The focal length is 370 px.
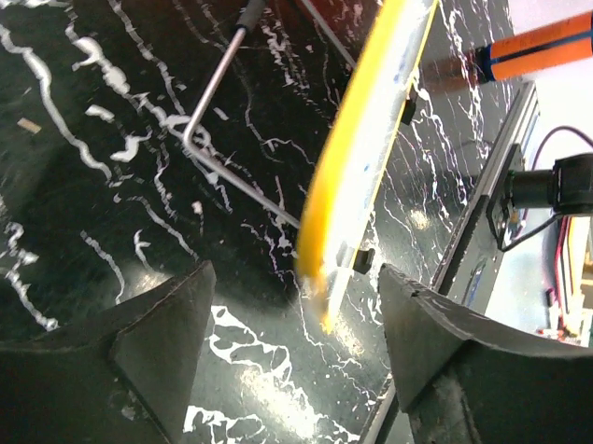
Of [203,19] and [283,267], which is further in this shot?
[283,267]

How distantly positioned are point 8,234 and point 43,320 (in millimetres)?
40

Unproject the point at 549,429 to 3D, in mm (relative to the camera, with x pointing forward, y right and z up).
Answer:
(50, 35, -29)

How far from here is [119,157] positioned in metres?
0.181

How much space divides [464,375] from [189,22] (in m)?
0.221

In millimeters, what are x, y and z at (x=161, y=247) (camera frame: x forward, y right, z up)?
(196, -73, -14)

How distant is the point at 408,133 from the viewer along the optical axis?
15.10 inches

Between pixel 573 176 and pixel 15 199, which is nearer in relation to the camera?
pixel 15 199

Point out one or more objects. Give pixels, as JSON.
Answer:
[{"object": "bent metal wire", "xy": [207, 102]}]

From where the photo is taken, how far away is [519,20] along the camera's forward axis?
687mm

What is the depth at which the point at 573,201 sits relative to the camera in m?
0.513

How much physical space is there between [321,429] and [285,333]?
0.095 metres

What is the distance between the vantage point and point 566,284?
36.94 inches

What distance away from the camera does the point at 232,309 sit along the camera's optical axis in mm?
228

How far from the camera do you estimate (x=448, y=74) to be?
45.6cm

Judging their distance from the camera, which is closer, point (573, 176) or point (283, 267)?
point (283, 267)

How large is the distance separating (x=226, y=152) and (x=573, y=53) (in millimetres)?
509

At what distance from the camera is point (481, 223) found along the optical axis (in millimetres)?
528
